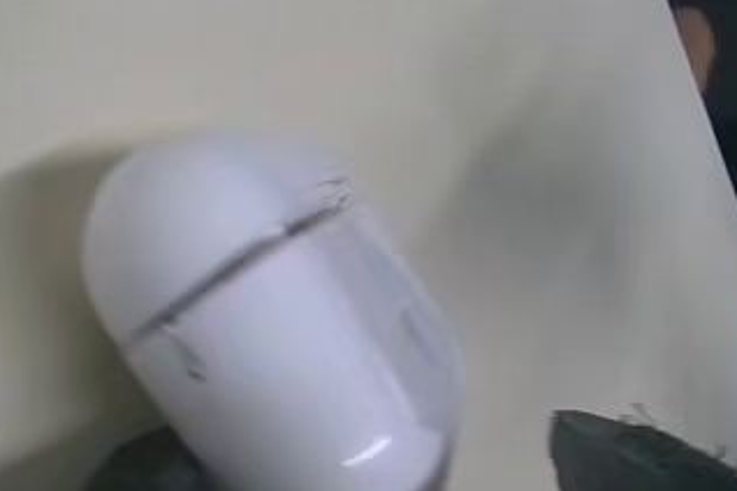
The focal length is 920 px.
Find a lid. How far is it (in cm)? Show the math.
Pixel: (191, 204)
Endpoints: (86, 276), (291, 144)
Span in pixels = √((291 − 86)² + (276 − 144)²) = 244 px
True span ≈ 2.2 cm
Depth = focal length × true span / span in pixels = 920 × 2.2 / 244 = 8.3 cm
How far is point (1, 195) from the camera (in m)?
0.086
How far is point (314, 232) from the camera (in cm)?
7.8
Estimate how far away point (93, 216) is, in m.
0.076
